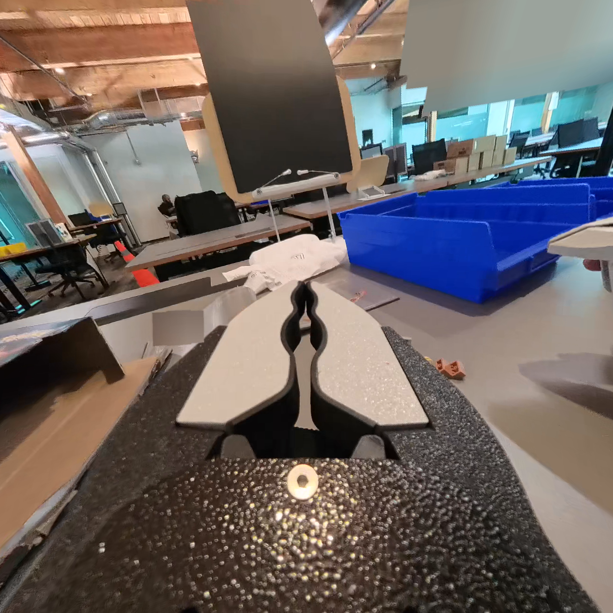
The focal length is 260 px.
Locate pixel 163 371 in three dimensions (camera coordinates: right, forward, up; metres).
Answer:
(-0.167, 0.301, -0.076)

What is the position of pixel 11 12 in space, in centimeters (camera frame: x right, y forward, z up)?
(-312.0, 272.5, 311.7)

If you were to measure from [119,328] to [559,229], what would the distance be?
706 mm

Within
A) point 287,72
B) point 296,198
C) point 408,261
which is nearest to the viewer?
point 408,261

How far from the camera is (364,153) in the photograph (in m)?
2.543

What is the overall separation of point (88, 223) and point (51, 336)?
20.617ft

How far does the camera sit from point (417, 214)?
567mm

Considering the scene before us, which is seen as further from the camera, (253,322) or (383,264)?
(383,264)

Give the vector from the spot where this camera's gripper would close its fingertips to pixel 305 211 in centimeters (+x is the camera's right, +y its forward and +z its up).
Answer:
(-0.6, 186.5, 73.2)

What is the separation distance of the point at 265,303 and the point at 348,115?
68.3cm

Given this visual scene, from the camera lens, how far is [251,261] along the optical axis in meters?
0.567

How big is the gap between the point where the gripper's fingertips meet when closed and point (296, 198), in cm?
262.1

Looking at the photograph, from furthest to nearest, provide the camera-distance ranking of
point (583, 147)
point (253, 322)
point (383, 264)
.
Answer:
point (583, 147) → point (383, 264) → point (253, 322)

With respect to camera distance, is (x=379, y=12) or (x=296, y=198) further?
(x=379, y=12)

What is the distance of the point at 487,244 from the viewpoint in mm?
271

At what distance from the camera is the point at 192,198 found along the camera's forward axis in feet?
8.627

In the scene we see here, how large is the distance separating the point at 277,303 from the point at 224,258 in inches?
75.07

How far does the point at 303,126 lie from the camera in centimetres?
59.6

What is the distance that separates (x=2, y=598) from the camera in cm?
14.3

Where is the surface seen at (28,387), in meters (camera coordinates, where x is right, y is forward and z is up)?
(-0.348, 0.322, -0.101)

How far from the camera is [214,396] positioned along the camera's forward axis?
6.9cm

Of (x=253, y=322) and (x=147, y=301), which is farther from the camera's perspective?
(x=147, y=301)

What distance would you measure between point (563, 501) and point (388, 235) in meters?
0.334

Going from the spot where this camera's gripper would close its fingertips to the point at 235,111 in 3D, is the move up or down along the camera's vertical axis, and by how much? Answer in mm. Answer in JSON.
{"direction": "up", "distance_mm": 417}

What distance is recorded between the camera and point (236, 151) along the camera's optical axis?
57.7 centimetres

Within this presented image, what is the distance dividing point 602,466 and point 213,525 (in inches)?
8.75

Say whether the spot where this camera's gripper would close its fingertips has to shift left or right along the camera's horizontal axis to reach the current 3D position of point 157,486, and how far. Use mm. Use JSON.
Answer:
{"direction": "left", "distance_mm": 27}
